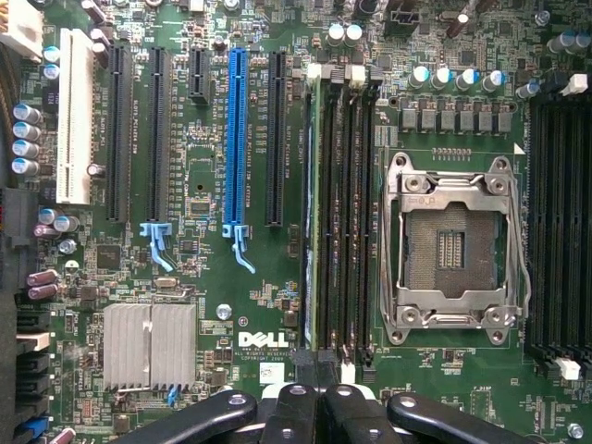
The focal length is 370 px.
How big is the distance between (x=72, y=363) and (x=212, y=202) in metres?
0.11

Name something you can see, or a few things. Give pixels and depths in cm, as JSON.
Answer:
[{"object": "green motherboard", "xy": [204, 278], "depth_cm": 19.3}, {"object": "ram", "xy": [312, 204], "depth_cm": 18.9}, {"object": "silver-framed processor socket", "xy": [453, 248], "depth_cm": 19.6}, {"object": "ribbed silver heatsink", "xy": [144, 345], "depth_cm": 18.4}]

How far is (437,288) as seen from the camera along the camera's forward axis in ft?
0.64

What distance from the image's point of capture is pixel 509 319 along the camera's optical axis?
0.19 meters

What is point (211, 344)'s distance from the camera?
193mm

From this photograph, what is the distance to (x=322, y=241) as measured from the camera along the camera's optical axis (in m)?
0.19

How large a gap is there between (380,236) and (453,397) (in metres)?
0.10

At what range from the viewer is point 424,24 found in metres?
0.20

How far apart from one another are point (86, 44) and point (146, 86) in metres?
0.03

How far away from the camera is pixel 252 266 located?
0.633 feet

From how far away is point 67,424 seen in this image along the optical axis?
19.0cm

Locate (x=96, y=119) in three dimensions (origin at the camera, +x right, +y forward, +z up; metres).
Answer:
(-0.105, 0.191, 0.056)

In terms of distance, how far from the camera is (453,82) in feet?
0.65

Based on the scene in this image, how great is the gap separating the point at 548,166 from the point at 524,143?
0.70 inches

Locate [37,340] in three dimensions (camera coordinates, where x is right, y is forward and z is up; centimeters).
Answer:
(-13.1, 18.3, -5.8)
